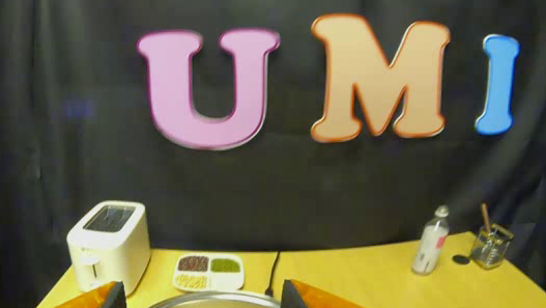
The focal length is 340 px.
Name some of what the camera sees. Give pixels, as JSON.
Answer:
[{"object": "table", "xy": [468, 299]}]

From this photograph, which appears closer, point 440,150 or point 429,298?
point 429,298

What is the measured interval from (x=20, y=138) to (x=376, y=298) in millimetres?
944

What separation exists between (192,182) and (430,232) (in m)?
0.573

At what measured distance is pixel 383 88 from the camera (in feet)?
2.277

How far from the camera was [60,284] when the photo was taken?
0.568m

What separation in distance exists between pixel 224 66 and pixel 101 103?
31.2 centimetres

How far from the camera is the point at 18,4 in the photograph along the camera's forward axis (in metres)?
0.566

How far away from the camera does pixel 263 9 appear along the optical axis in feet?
2.126

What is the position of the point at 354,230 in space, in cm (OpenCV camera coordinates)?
(22.4, 23.0, 84.8)

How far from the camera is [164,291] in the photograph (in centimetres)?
62.0

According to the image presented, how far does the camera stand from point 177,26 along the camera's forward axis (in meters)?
0.652

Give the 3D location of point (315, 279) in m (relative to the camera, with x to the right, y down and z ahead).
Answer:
(0.108, 0.321, 0.705)

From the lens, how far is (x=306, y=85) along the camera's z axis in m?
0.694

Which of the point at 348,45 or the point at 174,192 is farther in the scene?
the point at 174,192

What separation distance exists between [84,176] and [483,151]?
1.065 meters

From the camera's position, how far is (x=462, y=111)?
2.413 ft

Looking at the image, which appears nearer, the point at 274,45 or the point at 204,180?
the point at 274,45
